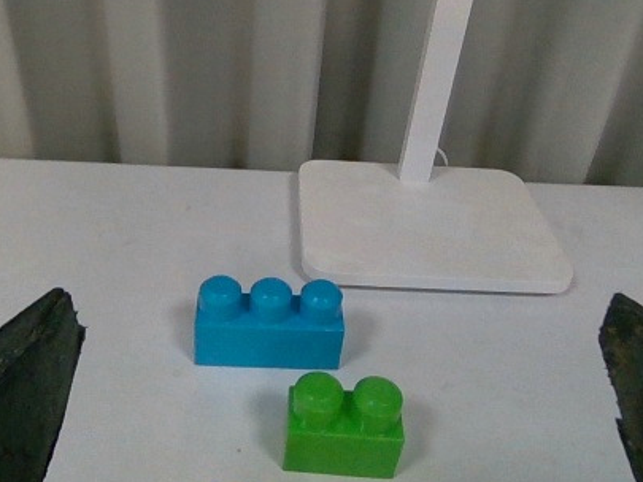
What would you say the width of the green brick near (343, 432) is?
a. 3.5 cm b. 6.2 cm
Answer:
b. 6.2 cm
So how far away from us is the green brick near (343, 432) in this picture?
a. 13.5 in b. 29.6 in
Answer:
a. 13.5 in
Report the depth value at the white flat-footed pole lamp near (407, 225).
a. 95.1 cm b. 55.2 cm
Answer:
b. 55.2 cm
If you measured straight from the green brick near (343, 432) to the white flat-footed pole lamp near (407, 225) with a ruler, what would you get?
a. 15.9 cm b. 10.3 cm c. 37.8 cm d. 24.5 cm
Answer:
d. 24.5 cm
